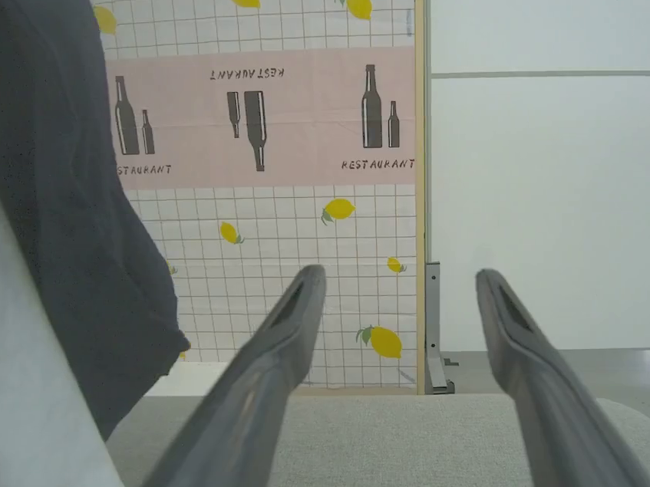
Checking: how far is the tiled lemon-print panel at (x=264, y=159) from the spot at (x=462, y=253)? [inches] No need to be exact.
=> 23 in
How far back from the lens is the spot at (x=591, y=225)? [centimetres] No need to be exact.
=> 95 cm
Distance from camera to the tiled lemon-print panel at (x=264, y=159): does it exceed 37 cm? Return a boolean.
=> true
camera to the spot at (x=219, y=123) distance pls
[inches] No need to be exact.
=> 37 in
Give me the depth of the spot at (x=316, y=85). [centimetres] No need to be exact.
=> 87 cm
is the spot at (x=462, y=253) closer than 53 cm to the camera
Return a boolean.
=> false
